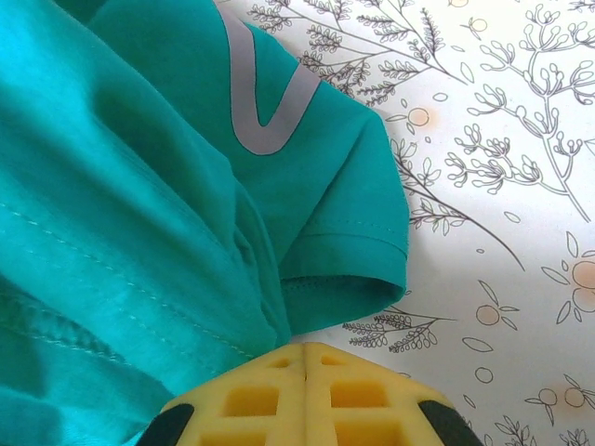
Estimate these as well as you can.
The surface at column 554, row 156: less than 37 centimeters from camera? True or false?
true

The surface at column 524, row 299: less than 20 centimeters from camera? True or false?
true

The surface at column 389, row 365: less than 9 centimeters from camera? True or false?
false

